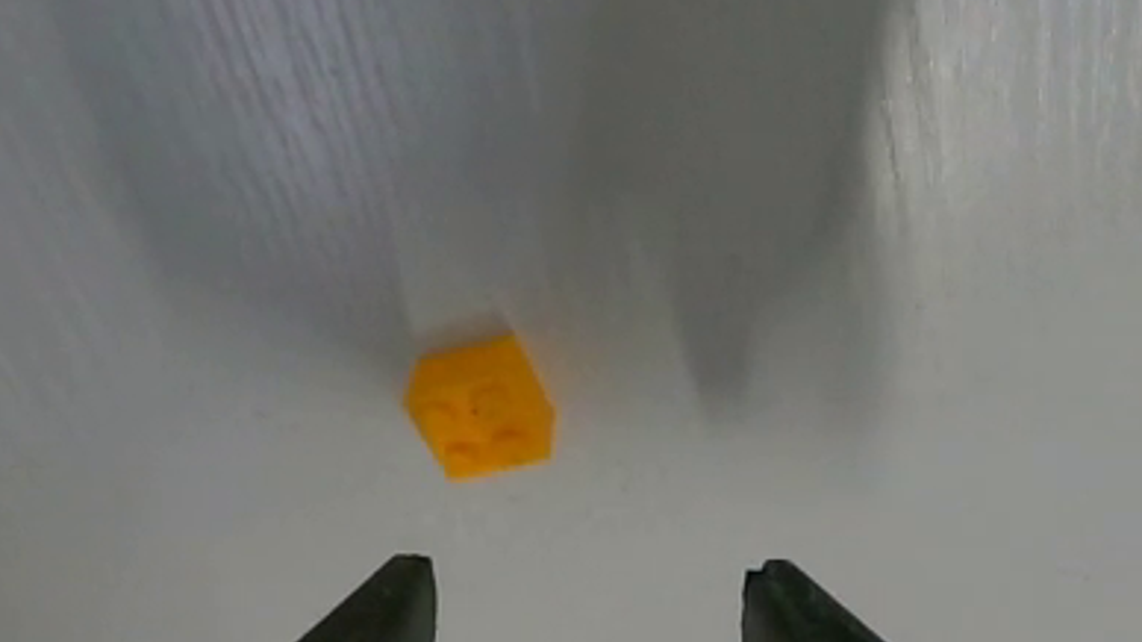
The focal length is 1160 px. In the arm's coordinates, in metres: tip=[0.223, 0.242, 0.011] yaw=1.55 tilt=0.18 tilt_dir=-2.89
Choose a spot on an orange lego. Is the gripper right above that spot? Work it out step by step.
Orange lego: pixel (478, 401)
Where the gripper would land: (595, 433)
Gap right in the picture: about -0.015 m
Gap up in the picture: about 0.012 m
Picture right, in the arm's axes = (cos(yaw), sin(yaw)) = (cos(1.55), sin(1.55)) = (0.021, 1.000)
Picture up, in the arm's axes = (-sin(yaw), cos(yaw)) = (-1.000, 0.021)
Move = gap right * picture right + gap up * picture up = -0.015 * (0.021, 1.000) + 0.012 * (-1.000, 0.021) = (-0.012, -0.015) m
Goal = tip + move = (0.223, 0.242) + (-0.012, -0.015) = (0.211, 0.227) m
Distance to move = sqrt((-0.012)^2 + (-0.015)^2) = 0.019 m
Lined up (within 0.02 m)? 0.019 < 0.02, so yes
